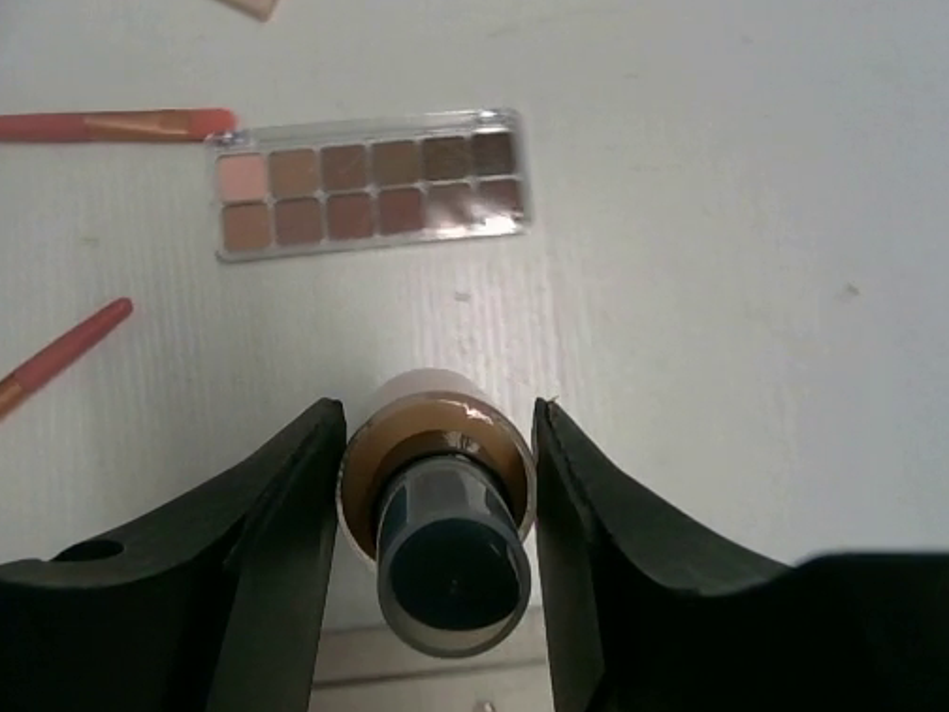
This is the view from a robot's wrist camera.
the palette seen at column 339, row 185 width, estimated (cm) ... 5
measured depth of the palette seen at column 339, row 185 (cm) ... 31
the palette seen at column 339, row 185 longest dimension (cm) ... 13
